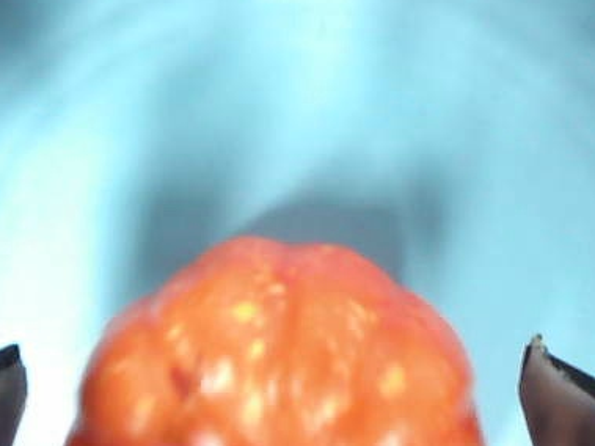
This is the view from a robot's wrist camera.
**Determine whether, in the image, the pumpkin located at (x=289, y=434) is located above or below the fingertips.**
Below.

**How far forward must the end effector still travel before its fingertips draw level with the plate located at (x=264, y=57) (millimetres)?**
About 48 millimetres.

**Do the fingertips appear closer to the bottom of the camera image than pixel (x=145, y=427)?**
No.

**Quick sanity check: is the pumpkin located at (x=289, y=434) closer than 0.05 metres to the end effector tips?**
yes

